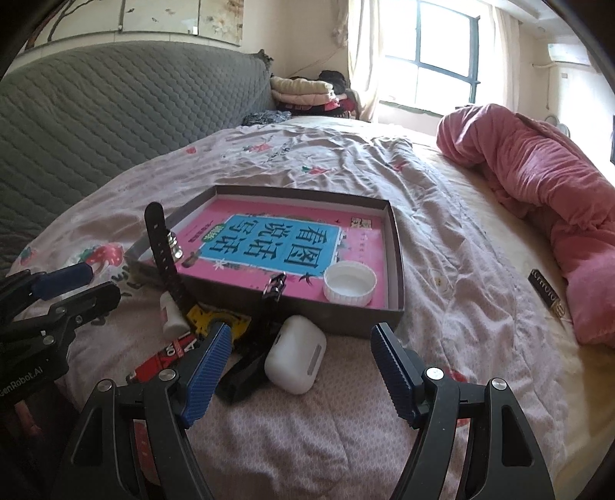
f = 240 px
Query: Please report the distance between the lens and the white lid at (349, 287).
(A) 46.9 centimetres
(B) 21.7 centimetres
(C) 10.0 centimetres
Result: B
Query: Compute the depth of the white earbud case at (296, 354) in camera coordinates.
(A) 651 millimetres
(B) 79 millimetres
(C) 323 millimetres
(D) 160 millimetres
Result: D
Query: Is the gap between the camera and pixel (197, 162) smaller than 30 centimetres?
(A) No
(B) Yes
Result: A
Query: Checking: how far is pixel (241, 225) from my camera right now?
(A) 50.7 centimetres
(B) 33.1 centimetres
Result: B
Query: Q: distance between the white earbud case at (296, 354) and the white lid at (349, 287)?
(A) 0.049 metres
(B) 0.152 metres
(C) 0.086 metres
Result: C
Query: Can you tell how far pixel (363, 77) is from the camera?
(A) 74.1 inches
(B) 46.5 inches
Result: A
